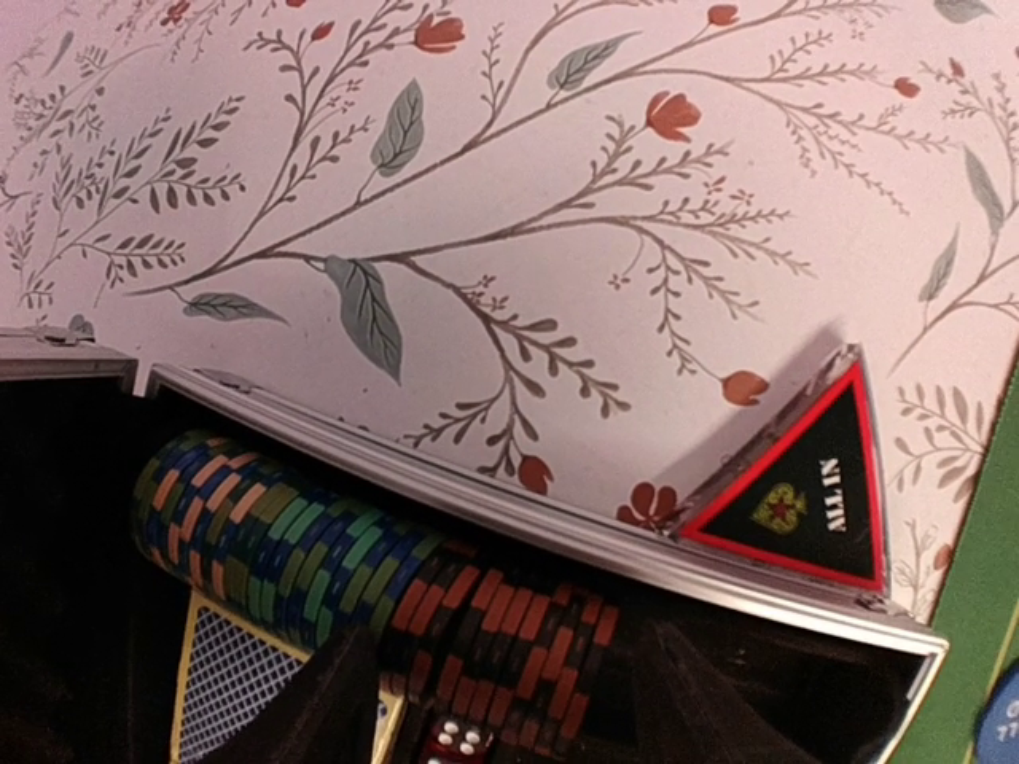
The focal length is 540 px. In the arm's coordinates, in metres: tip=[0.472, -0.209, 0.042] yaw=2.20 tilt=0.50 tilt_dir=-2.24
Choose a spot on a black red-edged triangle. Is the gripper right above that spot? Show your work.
Black red-edged triangle: pixel (801, 510)
Where the gripper would land: (507, 649)
Offset right in the picture ≈ 0.066 m
Offset up in the picture ≈ 0.021 m
Picture right, in the arm's axes = (cos(yaw), sin(yaw)) = (cos(2.20), sin(2.20)) = (-0.589, 0.808)
Picture up, in the arm's axes = (-sin(yaw), cos(yaw)) = (-0.808, -0.589)
Move = offset right × picture right + offset up × picture up = 0.066 × (-0.589, 0.808) + 0.021 × (-0.808, -0.589) = (-0.056, 0.041) m
New position = tip + move = (0.472, -0.209) + (-0.056, 0.041) = (0.416, -0.168) m
Length of the move = √((-0.056)² + 0.041²) = 0.069 m
Lined up (within 0.02 m)? 0.069 ≥ 0.02, so no
